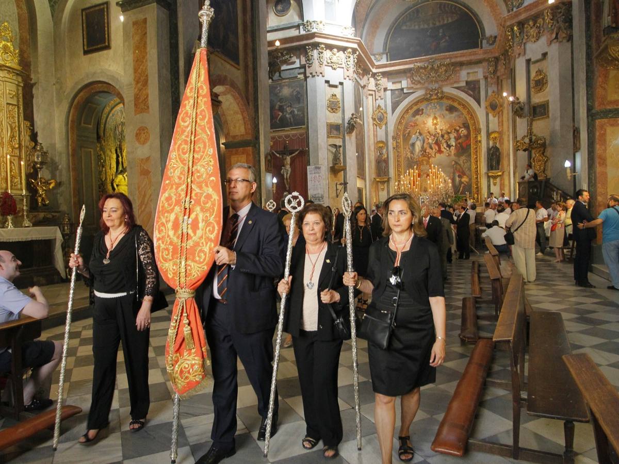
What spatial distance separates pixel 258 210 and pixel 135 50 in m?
7.27

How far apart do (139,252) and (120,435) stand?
1357mm

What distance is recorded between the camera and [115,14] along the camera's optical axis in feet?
33.0

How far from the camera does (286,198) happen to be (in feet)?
10.5

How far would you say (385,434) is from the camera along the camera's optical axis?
2621mm

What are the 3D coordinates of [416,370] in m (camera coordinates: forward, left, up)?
(2.62, -0.63, -0.82)

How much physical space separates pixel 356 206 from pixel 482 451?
649 centimetres

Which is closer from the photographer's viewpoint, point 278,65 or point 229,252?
point 229,252

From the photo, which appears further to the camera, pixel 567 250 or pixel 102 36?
pixel 567 250

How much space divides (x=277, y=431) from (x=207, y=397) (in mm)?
967

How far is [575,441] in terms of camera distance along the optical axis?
10.2ft

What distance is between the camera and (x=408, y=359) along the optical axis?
2.62 metres

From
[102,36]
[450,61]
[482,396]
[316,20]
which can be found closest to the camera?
[482,396]

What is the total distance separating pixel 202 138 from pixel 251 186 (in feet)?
1.50

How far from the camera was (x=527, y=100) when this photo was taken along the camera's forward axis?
19474mm

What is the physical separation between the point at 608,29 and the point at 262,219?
314 inches

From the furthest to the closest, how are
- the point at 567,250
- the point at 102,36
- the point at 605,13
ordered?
the point at 567,250 → the point at 102,36 → the point at 605,13

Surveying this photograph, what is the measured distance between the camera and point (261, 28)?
12533 mm

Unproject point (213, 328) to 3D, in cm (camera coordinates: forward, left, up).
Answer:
(298, 65, -65)

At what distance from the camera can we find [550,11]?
1793cm

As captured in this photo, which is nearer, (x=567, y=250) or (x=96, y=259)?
(x=96, y=259)

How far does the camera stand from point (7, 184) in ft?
31.9

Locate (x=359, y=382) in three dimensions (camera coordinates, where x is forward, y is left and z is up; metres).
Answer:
(4.23, -0.48, -1.43)
